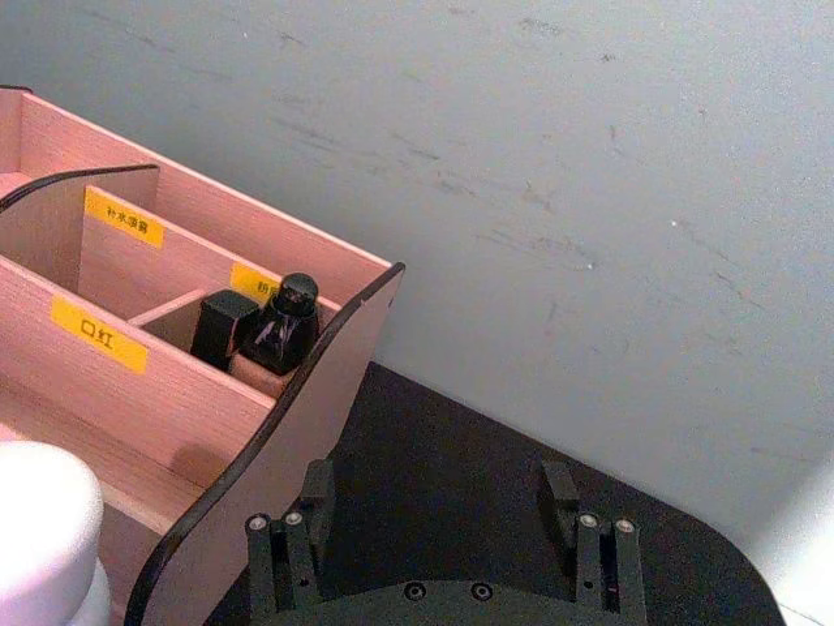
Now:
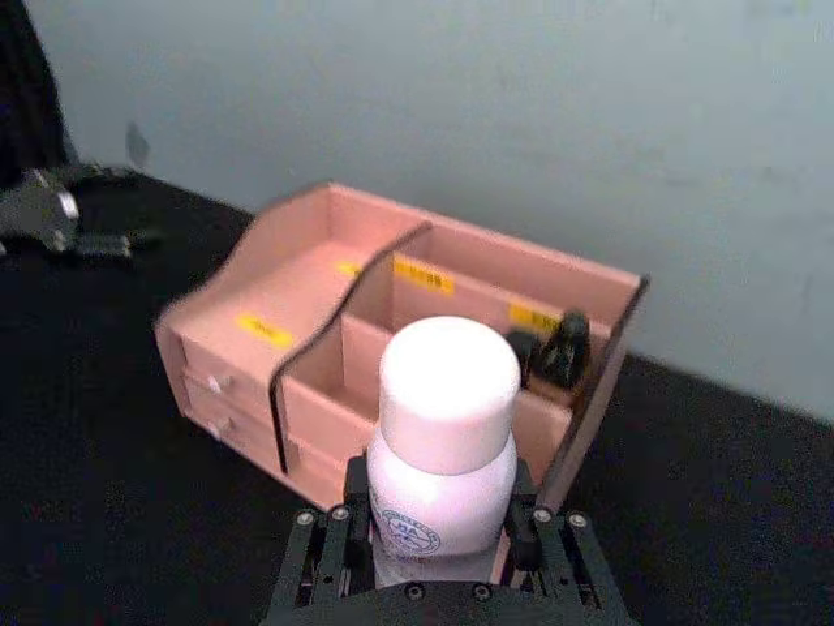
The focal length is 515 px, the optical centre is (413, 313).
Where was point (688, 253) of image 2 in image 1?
[450, 264]
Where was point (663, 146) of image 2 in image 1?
[438, 146]
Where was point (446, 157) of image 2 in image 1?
[207, 111]
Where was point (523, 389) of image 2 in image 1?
[221, 370]
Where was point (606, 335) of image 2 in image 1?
[336, 314]
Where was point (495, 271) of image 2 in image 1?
[231, 237]
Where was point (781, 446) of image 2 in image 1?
[512, 469]
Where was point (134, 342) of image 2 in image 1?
out of view
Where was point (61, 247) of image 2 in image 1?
out of view
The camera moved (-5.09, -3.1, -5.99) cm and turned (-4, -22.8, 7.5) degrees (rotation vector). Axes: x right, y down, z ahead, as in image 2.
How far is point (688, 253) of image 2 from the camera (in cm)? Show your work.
Same point in image 1: (450, 264)
Lens distortion: small
With the camera's turn undone = (450, 264) rotated by (4, 22.8, -7.5) degrees = (665, 199)
Parallax in y = 199 - 253 = -54 px
Pixels from centre = 199 - 313 = -114 px
Depth = (focal length * move down - pixels from centre * move ahead) / parallax = (515 * (-3.1) - (-114) * (-5.99)) / (-54) = (-1596.5 - 682.86) / (-54) = -2279.36 / (-54) = 42.2 cm
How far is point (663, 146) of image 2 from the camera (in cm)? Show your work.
Same point in image 1: (438, 146)
Lens distortion: small
With the camera's turn undone = (438, 146) rotated by (4, 22.8, -7.5) degrees = (634, 69)
Parallax in y = 69 - 146 = -77 px
Pixels from centre = 69 - 313 = -244 px
Depth = (focal length * move down - pixels from centre * move ahead) / parallax = (515 * (-3.1) - (-244) * (-5.99)) / (-77) = (-1596.5 - 1461.56) / (-77) = -3058.06 / (-77) = 39.7 cm
